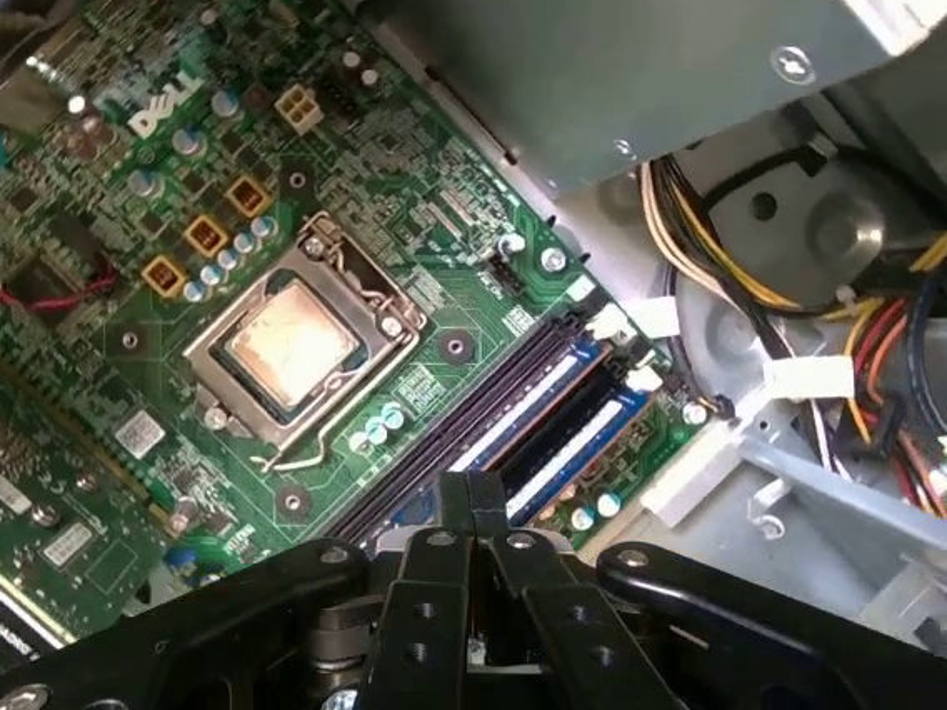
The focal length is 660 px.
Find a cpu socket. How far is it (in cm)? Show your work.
Location: (319, 327)
Edges: (232, 412), (378, 266)
Size in the image = √((378 − 232)² + (412 − 266)²) = 206 px
True size ≈ 6.7 cm
Distance = focal length × true size / size in the image = 660 × 6.7 / 206 = 21.5 cm
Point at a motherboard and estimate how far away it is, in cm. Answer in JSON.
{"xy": [240, 269], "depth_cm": 21.1}
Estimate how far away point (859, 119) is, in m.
0.230
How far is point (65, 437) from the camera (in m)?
0.202
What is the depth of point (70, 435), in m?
0.206
